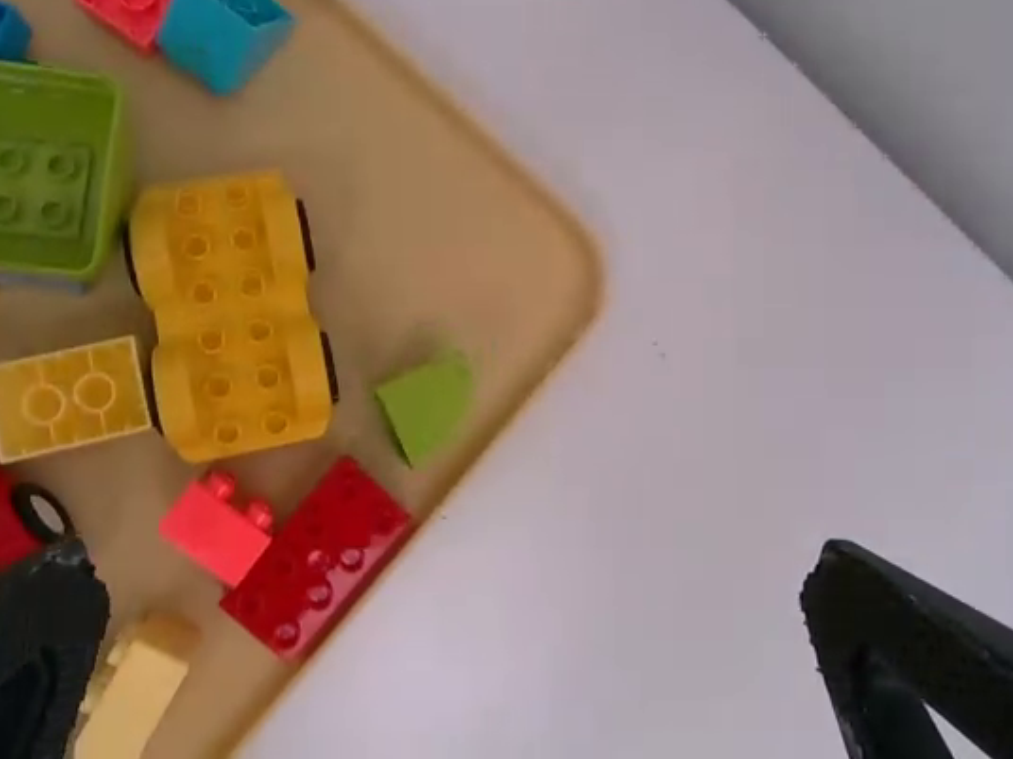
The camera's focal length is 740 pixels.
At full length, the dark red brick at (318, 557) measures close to 6 cm.
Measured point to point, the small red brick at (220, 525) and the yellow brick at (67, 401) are 7 cm apart.
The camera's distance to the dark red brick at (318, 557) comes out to 25 cm.
